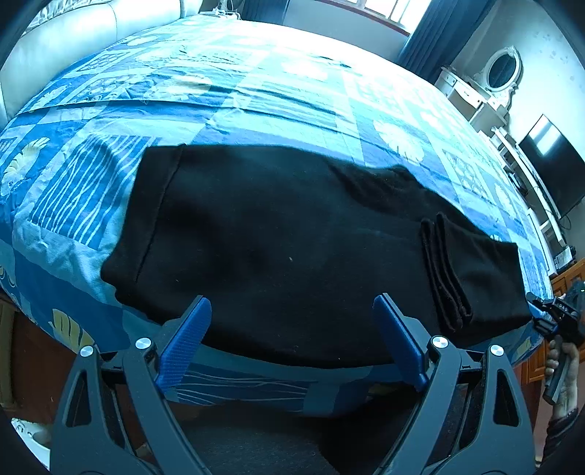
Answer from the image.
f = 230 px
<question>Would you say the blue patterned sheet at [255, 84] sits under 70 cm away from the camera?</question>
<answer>yes</answer>
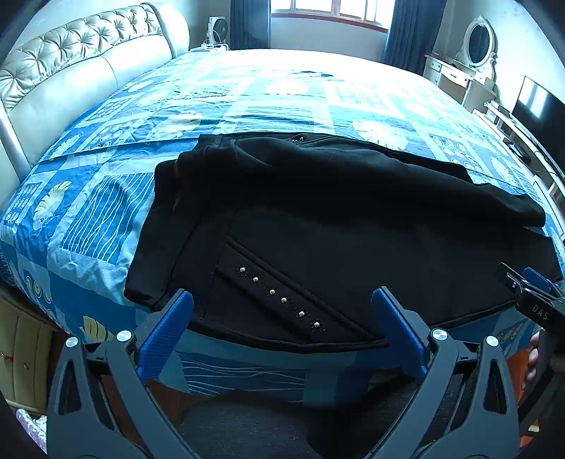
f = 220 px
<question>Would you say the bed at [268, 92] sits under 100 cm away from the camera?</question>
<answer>yes</answer>
